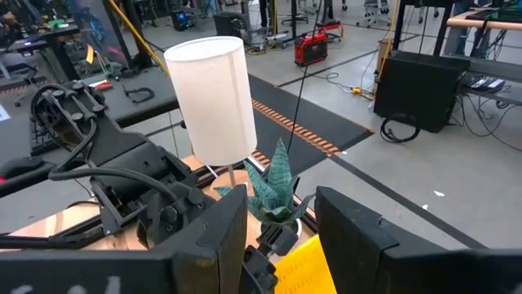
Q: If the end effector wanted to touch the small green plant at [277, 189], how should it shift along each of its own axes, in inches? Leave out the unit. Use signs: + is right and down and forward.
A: [1.0, 8.1, 14.7]
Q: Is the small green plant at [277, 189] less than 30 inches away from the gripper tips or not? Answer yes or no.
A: yes
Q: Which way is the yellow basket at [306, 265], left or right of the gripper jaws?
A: right
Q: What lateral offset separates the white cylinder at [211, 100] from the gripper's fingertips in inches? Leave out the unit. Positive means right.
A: -4.0
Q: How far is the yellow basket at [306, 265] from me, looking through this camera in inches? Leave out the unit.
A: 14.9
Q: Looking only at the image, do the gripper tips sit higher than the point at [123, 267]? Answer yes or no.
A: yes
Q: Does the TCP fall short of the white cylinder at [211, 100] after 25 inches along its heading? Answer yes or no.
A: no
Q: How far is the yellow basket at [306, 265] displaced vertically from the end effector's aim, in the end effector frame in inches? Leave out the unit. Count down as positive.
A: 9.1
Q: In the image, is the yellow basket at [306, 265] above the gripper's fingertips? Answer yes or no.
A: no
